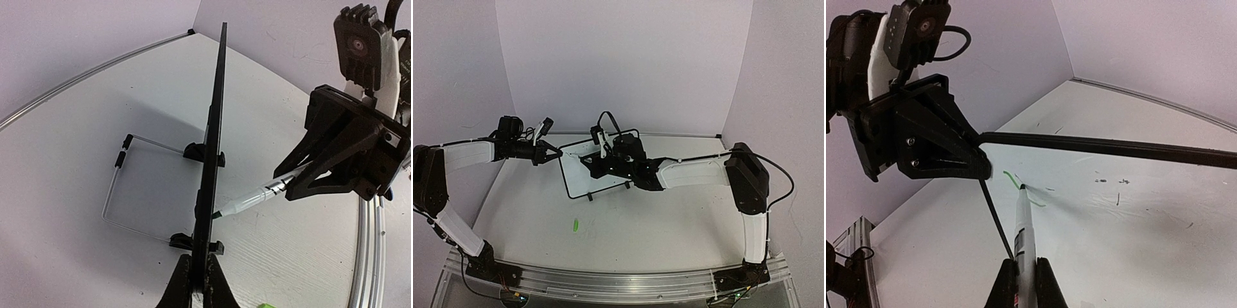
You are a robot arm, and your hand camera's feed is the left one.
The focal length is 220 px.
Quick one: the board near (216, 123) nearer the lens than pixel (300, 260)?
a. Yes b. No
a.
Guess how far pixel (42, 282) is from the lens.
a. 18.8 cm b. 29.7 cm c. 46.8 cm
a.
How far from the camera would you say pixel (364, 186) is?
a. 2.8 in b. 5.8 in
b.
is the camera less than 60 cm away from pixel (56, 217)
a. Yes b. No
a.
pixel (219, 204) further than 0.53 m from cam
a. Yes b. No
b.
